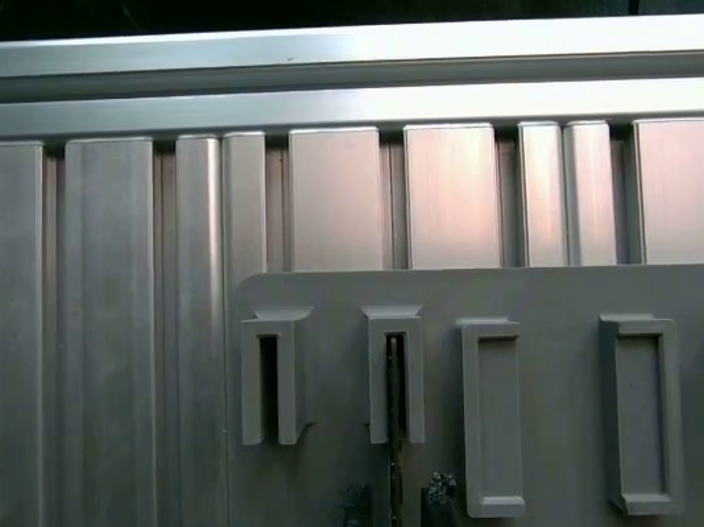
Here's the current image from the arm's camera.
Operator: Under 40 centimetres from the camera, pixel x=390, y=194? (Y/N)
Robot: Y
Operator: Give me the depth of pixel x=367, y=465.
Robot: I'd estimate 16.8 centimetres.
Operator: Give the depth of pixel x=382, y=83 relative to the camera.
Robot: Approximately 18.3 centimetres.
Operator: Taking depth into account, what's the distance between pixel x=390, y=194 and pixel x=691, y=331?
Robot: Around 10.9 centimetres.
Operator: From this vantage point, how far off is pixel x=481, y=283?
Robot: 17.0 centimetres or so.
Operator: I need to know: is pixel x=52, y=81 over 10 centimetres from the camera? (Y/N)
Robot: Y
